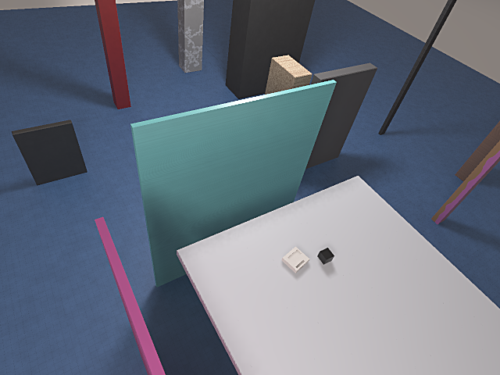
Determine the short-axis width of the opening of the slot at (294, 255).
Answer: 0.8in
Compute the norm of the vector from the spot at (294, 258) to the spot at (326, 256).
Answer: 4.2in
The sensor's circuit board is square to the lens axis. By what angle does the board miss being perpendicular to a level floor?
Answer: 46 deg
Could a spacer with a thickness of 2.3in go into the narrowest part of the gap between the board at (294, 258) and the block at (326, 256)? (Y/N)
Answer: N
